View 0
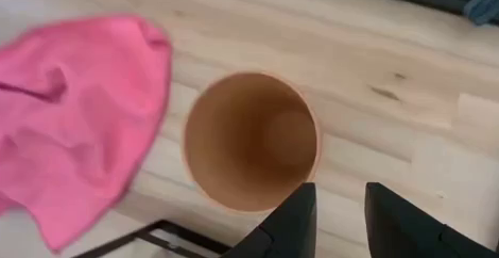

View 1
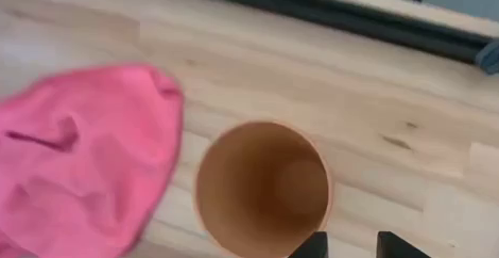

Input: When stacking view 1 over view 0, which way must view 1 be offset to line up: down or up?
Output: up
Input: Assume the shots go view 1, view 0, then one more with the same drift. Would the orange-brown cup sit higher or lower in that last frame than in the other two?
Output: higher
